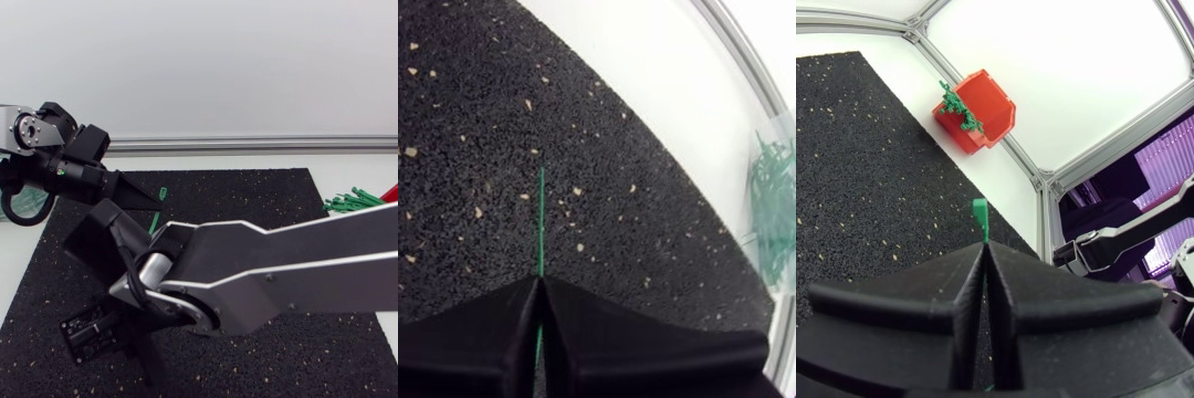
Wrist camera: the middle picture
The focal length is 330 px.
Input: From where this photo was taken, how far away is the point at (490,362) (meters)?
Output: 0.037 meters
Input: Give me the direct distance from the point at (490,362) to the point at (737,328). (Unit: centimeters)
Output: 38.0 centimeters
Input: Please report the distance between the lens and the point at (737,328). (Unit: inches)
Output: 13.5 inches
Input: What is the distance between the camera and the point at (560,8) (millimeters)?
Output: 248 millimeters
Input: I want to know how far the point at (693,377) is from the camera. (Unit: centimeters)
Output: 4.0 centimeters
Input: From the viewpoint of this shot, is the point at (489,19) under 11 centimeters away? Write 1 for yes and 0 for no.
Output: 0
